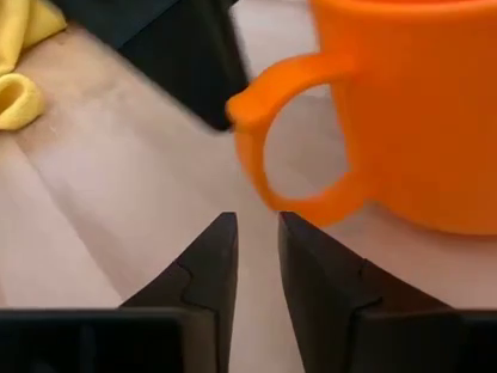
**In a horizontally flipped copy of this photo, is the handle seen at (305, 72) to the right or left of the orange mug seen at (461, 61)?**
right

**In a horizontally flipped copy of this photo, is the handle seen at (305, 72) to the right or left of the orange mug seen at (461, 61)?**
right

